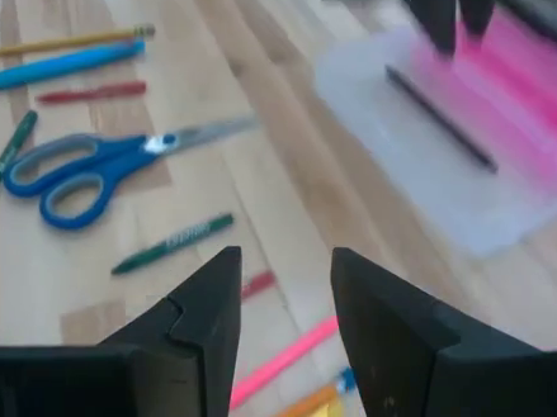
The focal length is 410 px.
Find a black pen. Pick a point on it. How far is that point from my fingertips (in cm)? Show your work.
Where the fingertips would meet: at (289, 262), depth ≈ 10.9 cm
Black pen: at (473, 150), depth ≈ 36.0 cm
Ahead = object depth − fingertip depth = 36.0 − 10.9 = 25.1 cm
Right of the fingertips ≈ 18.7 cm
Down from the fingertips ≈ -5.6 cm
Total distance = √(ahead² + right² + down²) = √(25.1² + 18.7² + (-5.6)²) = 31.8 cm
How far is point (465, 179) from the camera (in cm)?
34.3
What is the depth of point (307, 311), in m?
0.262
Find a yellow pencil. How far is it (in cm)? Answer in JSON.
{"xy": [144, 31], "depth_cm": 40.8}
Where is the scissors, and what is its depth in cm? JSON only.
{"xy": [124, 155], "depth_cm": 30.6}
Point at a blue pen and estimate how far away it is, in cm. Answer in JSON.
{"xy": [34, 72], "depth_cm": 34.2}
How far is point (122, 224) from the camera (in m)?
0.280
